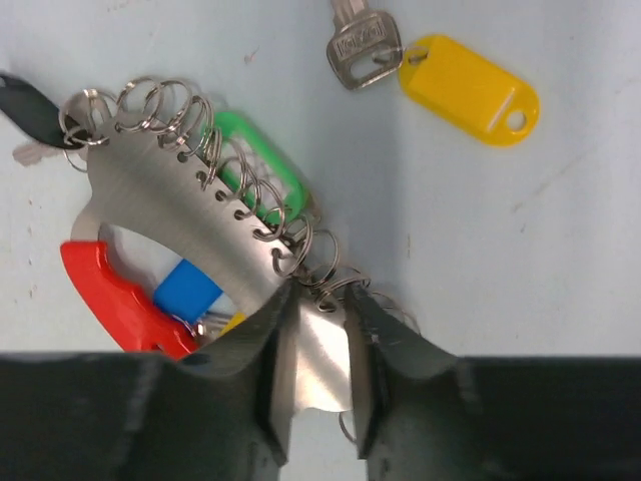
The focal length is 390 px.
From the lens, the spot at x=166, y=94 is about 6.0 inches away.
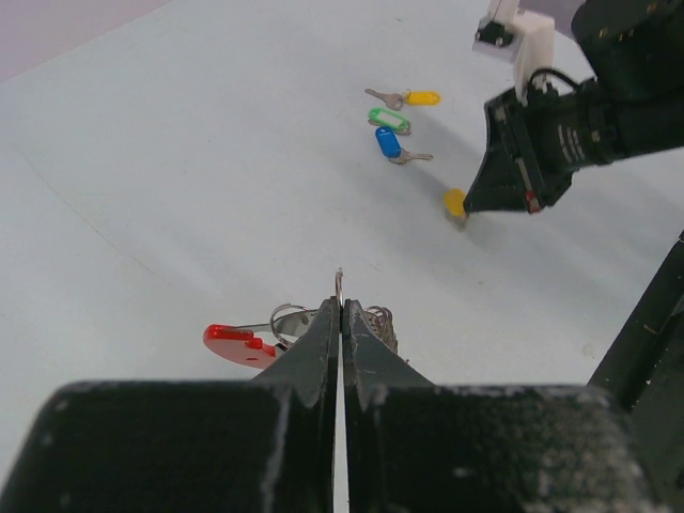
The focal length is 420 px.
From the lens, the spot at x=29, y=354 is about 14.2 inches away.
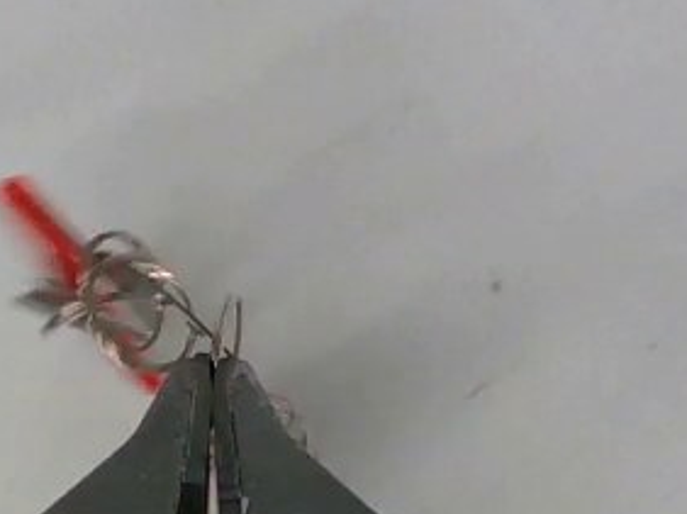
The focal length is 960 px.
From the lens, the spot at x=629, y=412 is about 13.1 inches away.
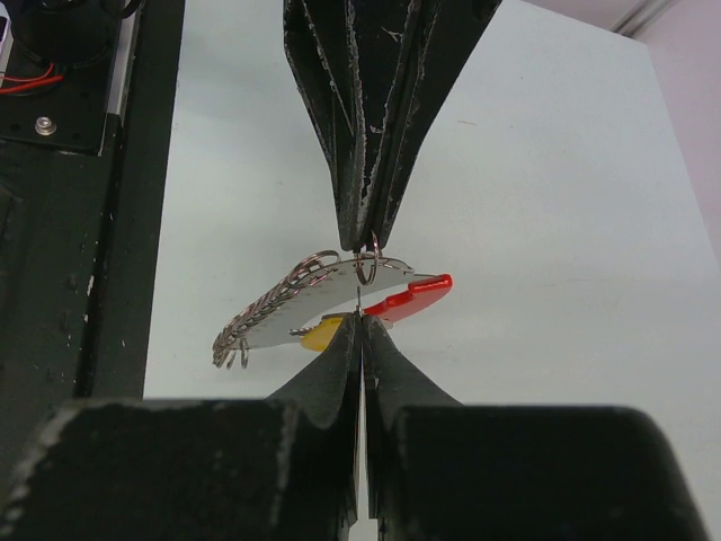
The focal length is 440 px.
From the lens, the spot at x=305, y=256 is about 15.4 inches away.
